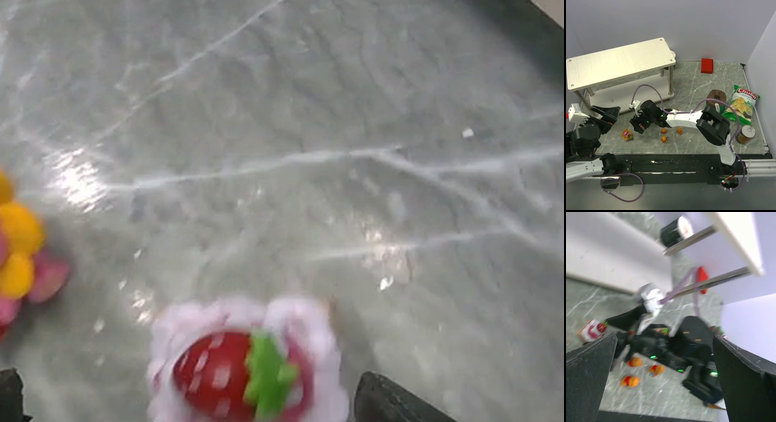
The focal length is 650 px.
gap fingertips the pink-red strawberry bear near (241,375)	0.9 inches.
